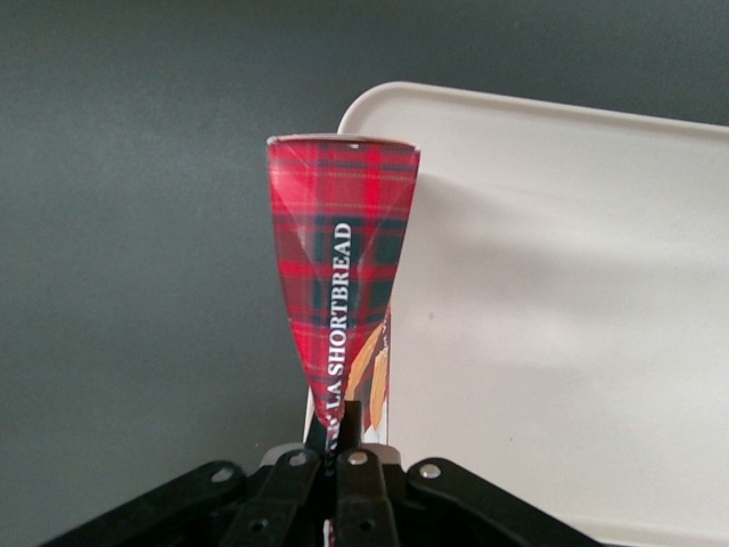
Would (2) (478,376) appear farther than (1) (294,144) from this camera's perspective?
Yes

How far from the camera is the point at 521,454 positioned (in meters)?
0.289

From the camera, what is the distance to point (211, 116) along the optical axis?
252 mm

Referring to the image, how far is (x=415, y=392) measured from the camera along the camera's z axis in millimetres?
281

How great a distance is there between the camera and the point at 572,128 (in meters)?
0.249

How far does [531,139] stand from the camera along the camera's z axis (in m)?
0.251

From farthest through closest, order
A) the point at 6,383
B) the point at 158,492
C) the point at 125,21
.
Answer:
the point at 6,383
the point at 125,21
the point at 158,492

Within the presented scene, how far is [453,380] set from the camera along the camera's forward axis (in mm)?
280

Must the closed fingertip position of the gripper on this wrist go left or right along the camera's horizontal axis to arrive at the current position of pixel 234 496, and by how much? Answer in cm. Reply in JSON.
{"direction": "left", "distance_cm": 2.0}

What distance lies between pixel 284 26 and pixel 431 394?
23.3 cm

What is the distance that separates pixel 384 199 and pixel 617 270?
8.34 inches

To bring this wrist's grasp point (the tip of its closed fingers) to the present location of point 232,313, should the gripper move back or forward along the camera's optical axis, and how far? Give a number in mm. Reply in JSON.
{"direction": "forward", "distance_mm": 111}

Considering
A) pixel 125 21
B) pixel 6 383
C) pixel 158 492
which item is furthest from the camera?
pixel 6 383

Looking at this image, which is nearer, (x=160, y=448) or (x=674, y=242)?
(x=674, y=242)

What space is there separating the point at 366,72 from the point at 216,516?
0.740 ft

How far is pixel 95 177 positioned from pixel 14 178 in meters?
0.048

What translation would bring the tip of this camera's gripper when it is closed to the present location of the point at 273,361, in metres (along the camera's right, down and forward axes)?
(-0.047, 0.000, 0.117)

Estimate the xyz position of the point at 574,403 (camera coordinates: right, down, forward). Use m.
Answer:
(0.133, 0.080, 0.282)

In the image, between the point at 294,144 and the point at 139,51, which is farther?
the point at 139,51

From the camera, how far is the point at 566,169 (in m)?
0.254

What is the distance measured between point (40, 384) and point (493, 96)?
1.092 ft

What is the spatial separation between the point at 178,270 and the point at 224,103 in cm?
10.3

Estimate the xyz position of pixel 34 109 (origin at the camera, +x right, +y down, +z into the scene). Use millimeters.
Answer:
(-191, -97, 252)

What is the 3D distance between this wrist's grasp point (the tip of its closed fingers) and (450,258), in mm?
135

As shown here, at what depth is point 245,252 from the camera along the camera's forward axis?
0.876 ft

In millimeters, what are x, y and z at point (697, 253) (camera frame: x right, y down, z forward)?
(197, -16, 263)

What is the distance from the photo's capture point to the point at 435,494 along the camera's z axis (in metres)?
0.100
